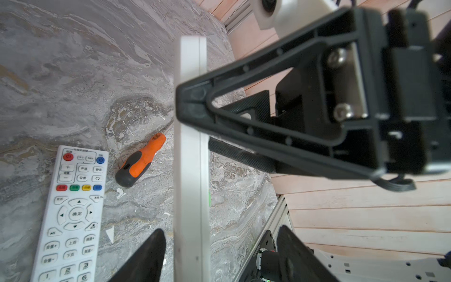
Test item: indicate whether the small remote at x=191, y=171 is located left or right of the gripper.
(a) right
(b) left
b
